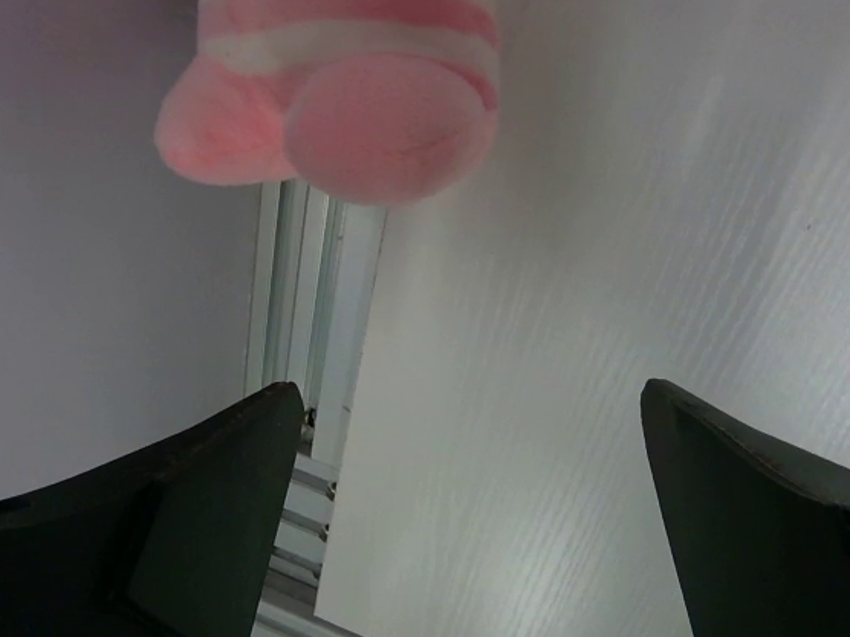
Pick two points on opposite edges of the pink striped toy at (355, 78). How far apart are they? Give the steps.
Actual size: about 8.7 cm
Edge pixels: (181, 78), (497, 78)
Apparent size = 497 - 181 = 316 px
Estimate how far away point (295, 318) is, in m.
0.264
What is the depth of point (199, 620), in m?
0.095
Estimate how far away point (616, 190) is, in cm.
19.2
